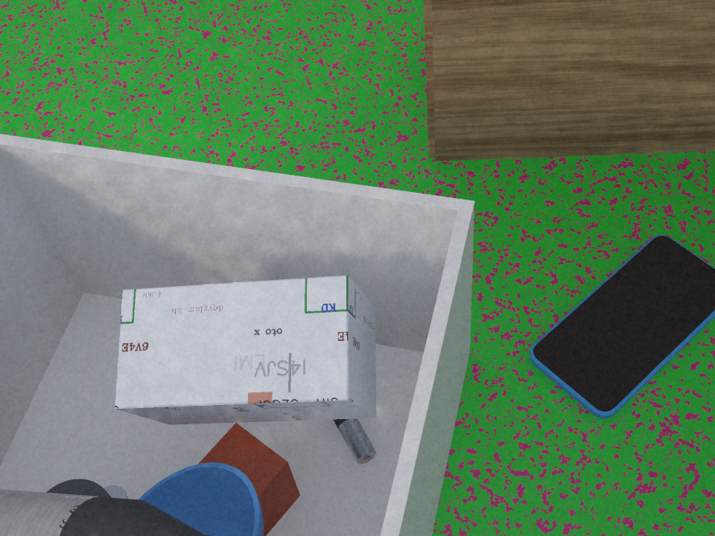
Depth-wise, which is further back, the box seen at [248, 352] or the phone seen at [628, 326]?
the phone
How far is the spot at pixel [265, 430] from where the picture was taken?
62.3 cm
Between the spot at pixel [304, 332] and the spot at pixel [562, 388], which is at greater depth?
the spot at pixel [562, 388]
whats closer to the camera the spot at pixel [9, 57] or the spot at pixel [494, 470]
the spot at pixel [494, 470]
